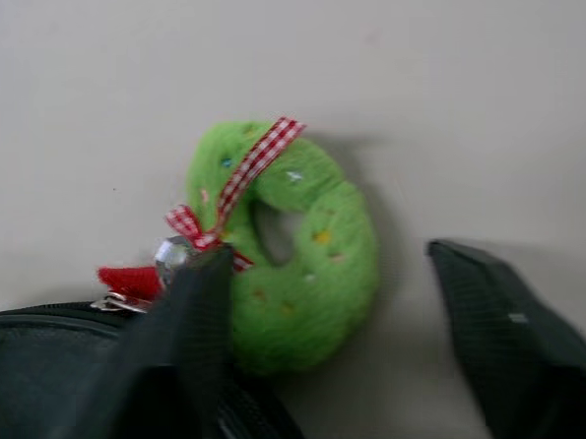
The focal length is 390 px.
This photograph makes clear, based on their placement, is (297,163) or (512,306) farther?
(297,163)

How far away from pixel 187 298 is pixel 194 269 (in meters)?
0.011

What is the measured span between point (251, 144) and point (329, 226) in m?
0.030

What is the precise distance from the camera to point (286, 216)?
0.113 m

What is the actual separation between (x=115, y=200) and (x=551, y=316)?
0.480 ft

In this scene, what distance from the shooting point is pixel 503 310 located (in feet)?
0.232

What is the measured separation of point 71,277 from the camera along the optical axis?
5.68 inches

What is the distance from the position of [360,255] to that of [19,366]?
11.5 centimetres

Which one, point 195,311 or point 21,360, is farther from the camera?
point 21,360

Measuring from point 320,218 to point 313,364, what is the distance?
38 mm

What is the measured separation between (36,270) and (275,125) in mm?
117

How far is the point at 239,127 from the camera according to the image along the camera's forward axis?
0.353 feet

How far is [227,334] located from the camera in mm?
91

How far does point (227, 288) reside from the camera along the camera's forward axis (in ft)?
0.304

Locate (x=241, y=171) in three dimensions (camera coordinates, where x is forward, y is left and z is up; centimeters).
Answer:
(10.5, 1.4, 1.3)

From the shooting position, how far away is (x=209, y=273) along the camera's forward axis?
8.1 cm

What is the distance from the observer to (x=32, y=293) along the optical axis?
5.78 inches

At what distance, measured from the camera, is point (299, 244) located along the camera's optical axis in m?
0.100

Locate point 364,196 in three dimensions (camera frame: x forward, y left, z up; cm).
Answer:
(11.9, -2.2, 0.7)

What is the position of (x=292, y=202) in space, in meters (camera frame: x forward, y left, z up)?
(0.105, 0.000, 0.005)

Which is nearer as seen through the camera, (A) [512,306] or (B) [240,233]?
(A) [512,306]
